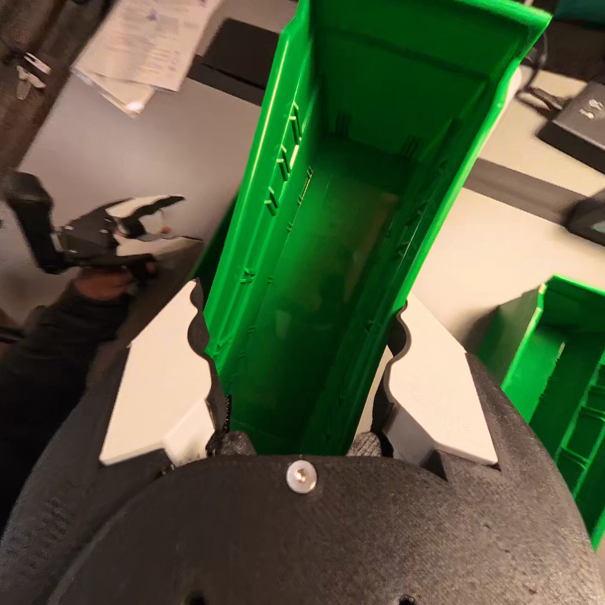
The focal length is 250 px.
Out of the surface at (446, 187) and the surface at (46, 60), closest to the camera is the surface at (446, 187).
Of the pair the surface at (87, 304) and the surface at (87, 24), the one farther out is the surface at (87, 24).
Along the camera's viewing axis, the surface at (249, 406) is 23.4 cm out.
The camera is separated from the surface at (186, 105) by 46.3 cm.
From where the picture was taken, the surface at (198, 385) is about 7.3 cm away.
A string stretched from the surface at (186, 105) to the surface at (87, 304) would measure 38.8 cm.
